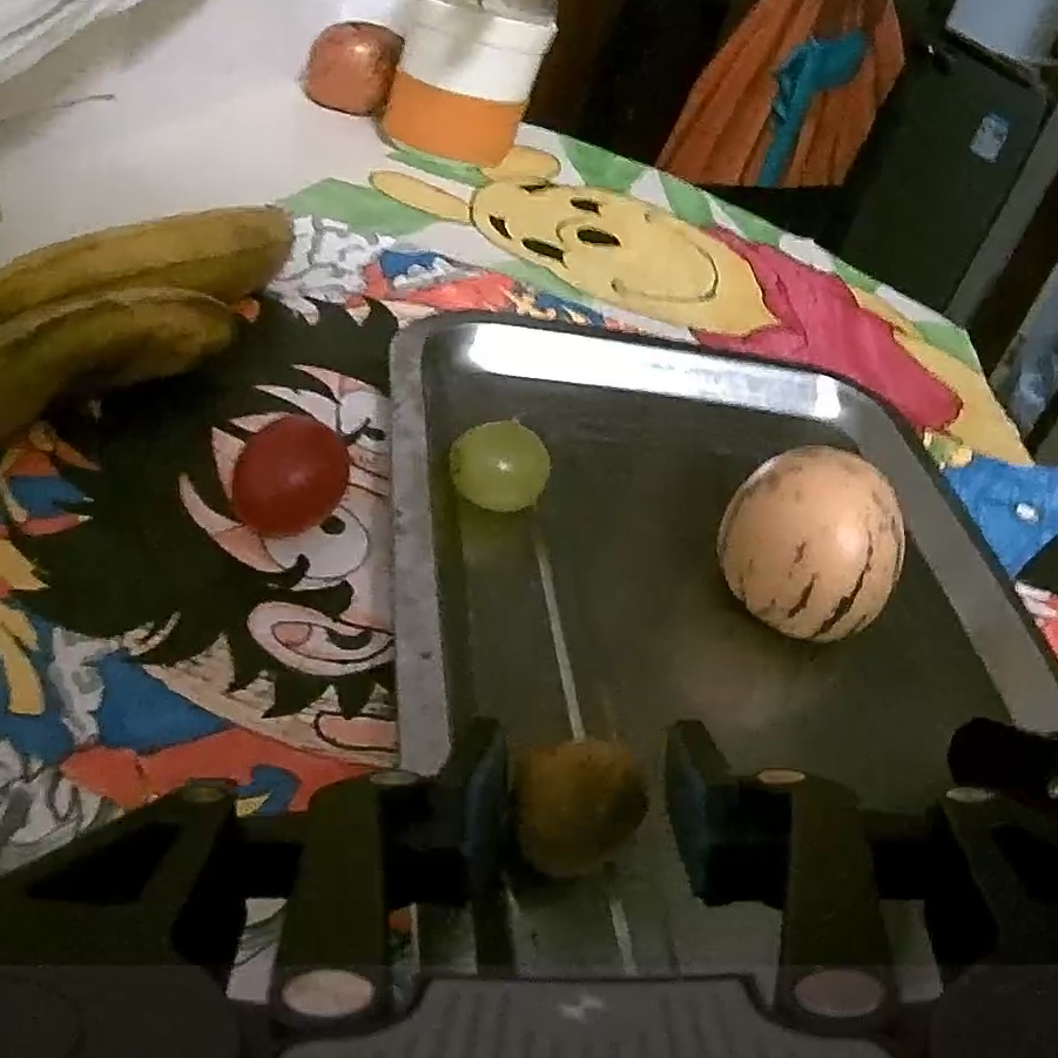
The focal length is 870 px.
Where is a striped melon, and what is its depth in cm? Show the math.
Position in the image: (811, 545)
Edge pixels: (761, 622), (868, 462)
Apparent size = √((868 - 761)² + (622 - 462)²) = 192 px
Real size ≈ 5.4 cm
Depth = focal length · real size / apparent size = 870 · 5.4 / 192 = 24.5 cm
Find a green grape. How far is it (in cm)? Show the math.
Position in the image: (500, 465)
Edge pixels: (450, 474), (550, 461)
Apparent size = √((550 - 450)² + (474 - 461)²) = 101 px
Real size ≈ 2.8 cm
Depth = focal length · real size / apparent size = 870 · 2.8 / 101 = 24.1 cm
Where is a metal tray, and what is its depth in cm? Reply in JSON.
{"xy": [694, 386], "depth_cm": 33.2}
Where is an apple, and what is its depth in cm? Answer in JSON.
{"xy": [350, 66], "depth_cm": 46.2}
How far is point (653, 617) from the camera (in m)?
0.24
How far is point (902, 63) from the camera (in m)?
1.17
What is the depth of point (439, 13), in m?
0.41
